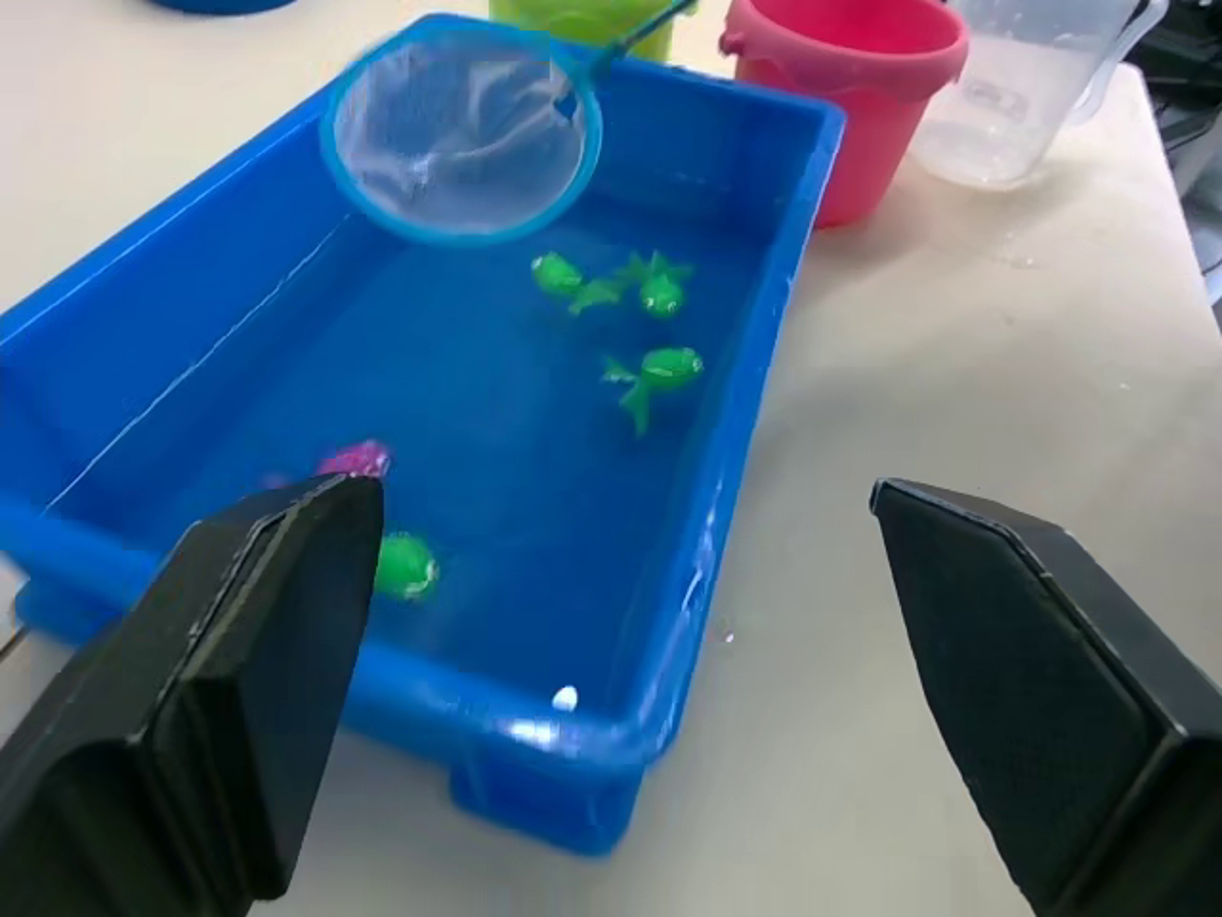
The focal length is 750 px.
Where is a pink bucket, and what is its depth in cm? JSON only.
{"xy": [875, 58], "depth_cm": 31.5}
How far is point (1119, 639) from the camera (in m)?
0.061
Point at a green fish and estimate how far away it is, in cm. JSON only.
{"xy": [409, 572], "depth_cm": 20.5}
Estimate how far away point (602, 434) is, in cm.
25.1
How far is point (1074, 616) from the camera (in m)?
0.063
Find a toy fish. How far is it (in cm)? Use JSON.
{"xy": [558, 277], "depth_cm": 29.2}
